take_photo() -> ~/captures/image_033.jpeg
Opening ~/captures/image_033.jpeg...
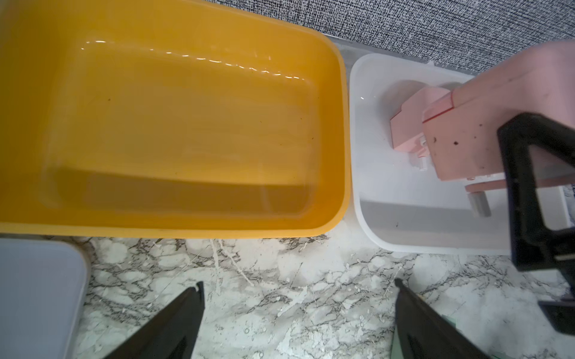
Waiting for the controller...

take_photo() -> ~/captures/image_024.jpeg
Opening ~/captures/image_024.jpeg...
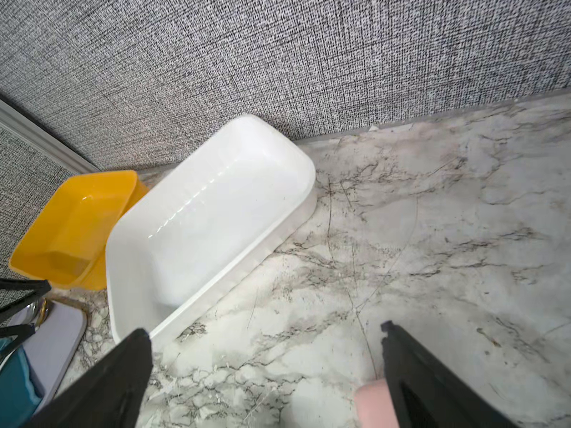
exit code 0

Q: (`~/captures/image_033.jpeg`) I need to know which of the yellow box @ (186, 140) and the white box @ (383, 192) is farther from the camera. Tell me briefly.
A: The white box is deeper.
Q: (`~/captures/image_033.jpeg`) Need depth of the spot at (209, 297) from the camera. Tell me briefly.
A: Roughly 23.3 cm from the viewpoint.
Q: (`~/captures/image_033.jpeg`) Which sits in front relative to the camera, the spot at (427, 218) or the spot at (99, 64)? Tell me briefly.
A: Should be the spot at (99, 64).
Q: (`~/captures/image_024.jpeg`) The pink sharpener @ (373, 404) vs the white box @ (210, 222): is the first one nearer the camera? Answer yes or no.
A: Yes
